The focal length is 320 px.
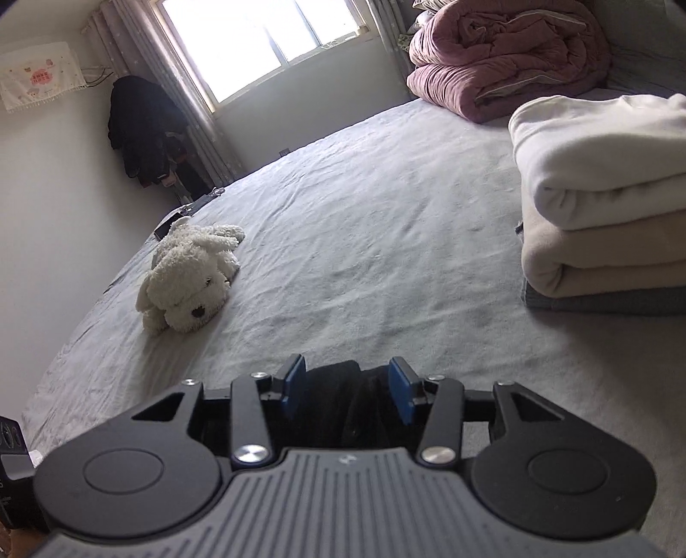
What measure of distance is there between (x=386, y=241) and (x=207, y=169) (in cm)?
239.0

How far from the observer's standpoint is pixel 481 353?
214mm

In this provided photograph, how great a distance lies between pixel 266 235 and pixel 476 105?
21.56 inches

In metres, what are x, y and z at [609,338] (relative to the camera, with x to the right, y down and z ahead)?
(0.185, 0.038, 0.164)

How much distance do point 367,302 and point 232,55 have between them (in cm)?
264.1

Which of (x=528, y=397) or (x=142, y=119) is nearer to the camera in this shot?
(x=528, y=397)

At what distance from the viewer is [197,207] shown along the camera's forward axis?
54.23 inches

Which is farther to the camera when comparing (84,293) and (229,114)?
(229,114)

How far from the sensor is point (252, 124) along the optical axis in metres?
2.189

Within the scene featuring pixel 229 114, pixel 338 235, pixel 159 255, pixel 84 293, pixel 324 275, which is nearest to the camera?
pixel 324 275

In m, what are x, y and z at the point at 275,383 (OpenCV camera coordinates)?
(-0.023, 0.033, 0.101)

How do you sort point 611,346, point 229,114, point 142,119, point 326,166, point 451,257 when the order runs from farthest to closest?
point 229,114 > point 142,119 > point 326,166 > point 451,257 > point 611,346

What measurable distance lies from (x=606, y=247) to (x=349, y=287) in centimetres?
26.3

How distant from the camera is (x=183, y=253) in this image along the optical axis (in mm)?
417

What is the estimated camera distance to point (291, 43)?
6.292ft

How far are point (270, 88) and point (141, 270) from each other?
1.765 metres

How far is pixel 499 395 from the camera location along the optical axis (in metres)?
0.078

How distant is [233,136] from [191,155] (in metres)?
0.374

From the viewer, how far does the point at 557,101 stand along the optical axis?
0.207m

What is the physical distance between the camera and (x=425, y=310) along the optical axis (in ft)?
0.893

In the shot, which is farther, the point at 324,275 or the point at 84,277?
the point at 84,277

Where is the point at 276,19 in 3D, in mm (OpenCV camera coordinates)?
(-529, -2033, 1776)

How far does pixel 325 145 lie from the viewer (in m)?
1.125
